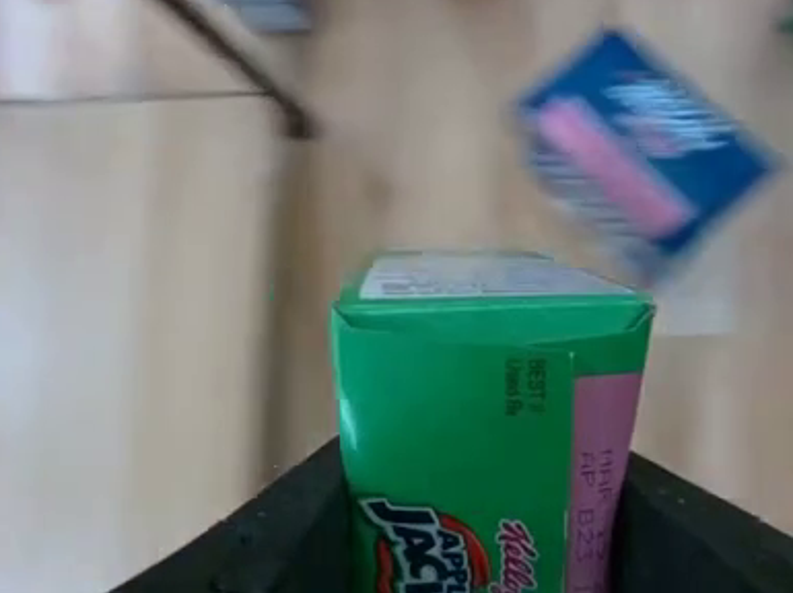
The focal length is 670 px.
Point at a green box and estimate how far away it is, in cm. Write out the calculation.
Pixel: (491, 340)
Edges: (349, 482), (621, 482)
Size in the image = 621 - 349 = 272 px
Actual size ≈ 3.5 cm
Depth = focal length × actual size / size in the image = 670 × 3.5 / 272 = 8.6 cm
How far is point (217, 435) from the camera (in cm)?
32.7
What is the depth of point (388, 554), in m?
0.09
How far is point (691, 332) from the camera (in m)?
0.32
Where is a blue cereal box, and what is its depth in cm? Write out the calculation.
Pixel: (645, 159)
Edges: (560, 71), (712, 227)
Size in the image = √((712 - 560)² + (227 - 71)²) = 218 px
Actual size ≈ 6.9 cm
Depth = focal length × actual size / size in the image = 670 × 6.9 / 218 = 21.2 cm
